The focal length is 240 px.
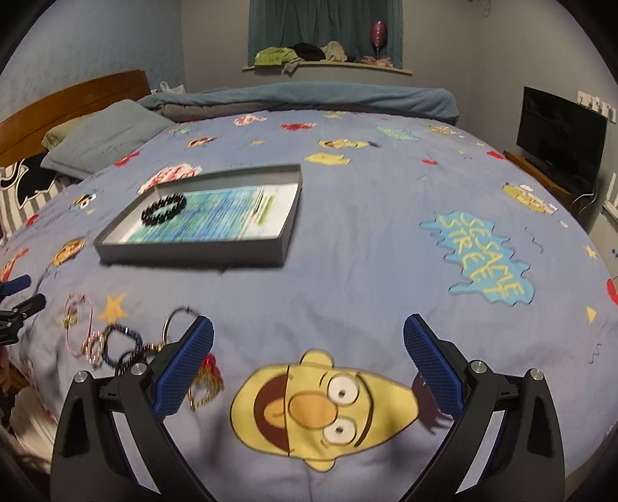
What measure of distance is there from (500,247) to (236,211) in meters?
0.364

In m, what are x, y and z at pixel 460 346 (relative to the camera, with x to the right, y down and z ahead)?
(0.127, 0.076, 0.153)

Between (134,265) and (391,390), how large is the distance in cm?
30.8

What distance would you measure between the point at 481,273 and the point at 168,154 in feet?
2.757

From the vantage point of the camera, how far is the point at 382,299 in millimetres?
193

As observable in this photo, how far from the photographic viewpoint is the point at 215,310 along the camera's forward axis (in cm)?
19.3

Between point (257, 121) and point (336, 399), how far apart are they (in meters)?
1.003

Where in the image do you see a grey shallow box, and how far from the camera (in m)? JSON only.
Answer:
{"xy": [194, 255], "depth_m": 0.229}

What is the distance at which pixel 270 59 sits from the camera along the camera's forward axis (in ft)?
5.354

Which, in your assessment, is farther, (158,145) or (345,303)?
(158,145)

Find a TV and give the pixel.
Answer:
(560, 135)

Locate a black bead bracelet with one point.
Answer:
(163, 209)

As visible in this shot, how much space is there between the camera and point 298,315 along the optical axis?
18.4 cm

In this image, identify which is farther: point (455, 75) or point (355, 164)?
point (455, 75)

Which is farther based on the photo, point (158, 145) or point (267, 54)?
point (267, 54)

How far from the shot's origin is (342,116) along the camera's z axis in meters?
0.877

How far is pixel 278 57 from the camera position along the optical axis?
1.621 meters

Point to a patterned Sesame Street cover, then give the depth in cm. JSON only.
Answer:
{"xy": [386, 193], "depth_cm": 33.9}

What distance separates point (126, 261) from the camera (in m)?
0.248

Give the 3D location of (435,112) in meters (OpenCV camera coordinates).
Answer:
(0.648, -0.704, 0.905)

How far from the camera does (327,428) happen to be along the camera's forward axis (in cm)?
12.5
